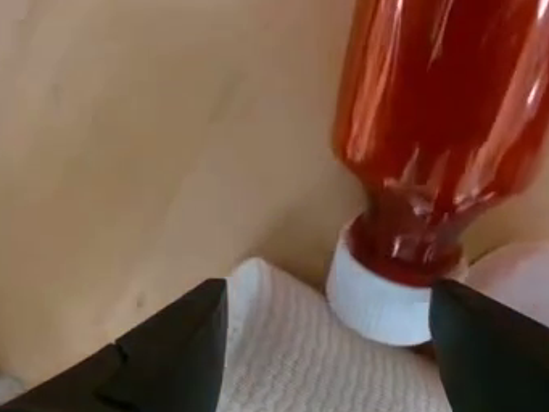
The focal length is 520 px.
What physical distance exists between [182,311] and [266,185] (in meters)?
0.051

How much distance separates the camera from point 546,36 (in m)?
0.093

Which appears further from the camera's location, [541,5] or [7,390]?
[7,390]

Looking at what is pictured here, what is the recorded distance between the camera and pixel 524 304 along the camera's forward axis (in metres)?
0.122

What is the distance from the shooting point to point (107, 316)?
15.1cm

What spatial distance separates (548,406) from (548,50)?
0.063m

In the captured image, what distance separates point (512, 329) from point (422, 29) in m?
0.052

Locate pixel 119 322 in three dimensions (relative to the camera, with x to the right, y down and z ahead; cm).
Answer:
(-4.6, 3.4, 15.2)

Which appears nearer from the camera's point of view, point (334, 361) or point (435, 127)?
point (435, 127)

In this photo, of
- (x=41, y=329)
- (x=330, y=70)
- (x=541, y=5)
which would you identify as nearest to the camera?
(x=541, y=5)

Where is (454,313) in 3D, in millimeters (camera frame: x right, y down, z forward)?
(31, 19, 91)

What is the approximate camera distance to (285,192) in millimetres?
130

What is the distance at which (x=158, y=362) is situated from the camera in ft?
0.222

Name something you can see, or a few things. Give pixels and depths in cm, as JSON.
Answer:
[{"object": "red bottle", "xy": [477, 61], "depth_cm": 9.2}, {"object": "white roll", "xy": [300, 401], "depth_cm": 11.9}]

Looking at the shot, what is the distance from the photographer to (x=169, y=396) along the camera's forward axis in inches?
2.69

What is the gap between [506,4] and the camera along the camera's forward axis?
88 mm

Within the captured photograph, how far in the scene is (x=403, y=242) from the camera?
0.112 metres

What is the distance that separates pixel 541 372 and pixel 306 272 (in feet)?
0.259
